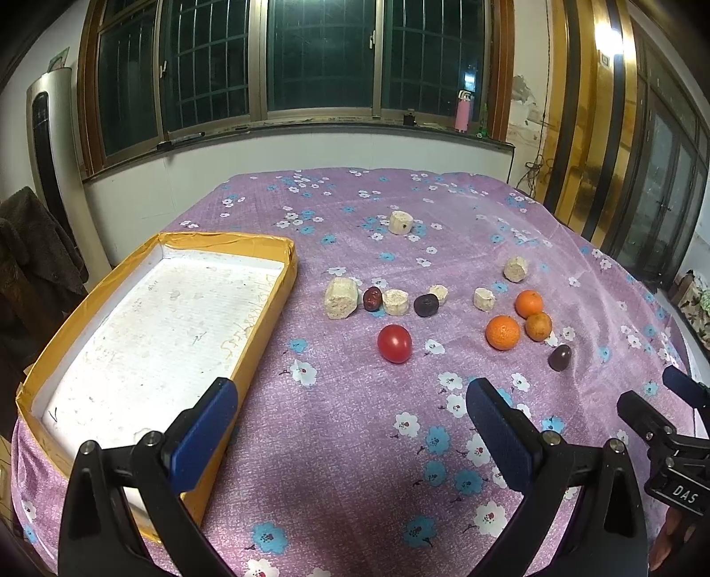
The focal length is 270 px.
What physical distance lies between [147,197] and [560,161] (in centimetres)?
236.0

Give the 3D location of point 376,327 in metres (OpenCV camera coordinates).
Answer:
(0.023, 0.026, 0.253)

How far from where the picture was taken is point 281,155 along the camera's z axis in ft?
3.886

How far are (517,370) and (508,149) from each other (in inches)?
57.44

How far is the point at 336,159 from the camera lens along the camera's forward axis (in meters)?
1.218

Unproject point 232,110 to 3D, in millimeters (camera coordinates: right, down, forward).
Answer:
(-674, -1065, 1159)

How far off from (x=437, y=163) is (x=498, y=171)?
1.216 ft

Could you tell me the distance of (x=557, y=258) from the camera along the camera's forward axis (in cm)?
35.4

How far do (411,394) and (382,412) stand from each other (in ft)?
0.090

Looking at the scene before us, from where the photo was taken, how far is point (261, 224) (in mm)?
421

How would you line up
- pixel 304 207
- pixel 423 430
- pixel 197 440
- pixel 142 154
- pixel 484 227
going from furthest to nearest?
pixel 142 154 > pixel 304 207 > pixel 484 227 > pixel 423 430 > pixel 197 440

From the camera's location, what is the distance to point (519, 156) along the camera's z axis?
115.8 centimetres

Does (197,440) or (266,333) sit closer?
(197,440)

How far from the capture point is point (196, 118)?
1.159 meters

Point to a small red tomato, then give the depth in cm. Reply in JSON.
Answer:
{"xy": [394, 343], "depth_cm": 21.2}

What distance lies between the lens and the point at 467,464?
0.496 ft

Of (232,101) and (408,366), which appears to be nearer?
(408,366)

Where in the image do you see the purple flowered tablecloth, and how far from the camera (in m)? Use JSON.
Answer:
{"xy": [355, 444], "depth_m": 0.166}

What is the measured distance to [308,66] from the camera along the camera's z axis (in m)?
1.014

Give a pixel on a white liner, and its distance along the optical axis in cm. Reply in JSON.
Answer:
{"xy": [229, 310], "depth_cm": 26.1}
